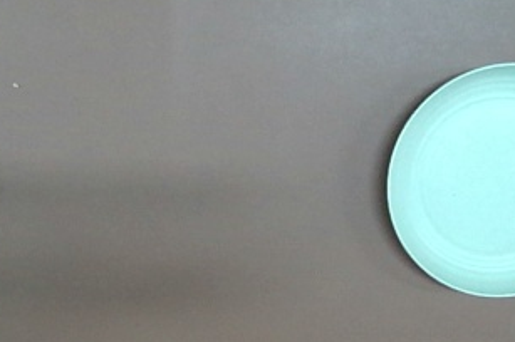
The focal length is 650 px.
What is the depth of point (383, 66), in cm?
61.5
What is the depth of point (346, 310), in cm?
67.0
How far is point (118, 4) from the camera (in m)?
0.616
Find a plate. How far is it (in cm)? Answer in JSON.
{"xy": [509, 158], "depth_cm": 62.4}
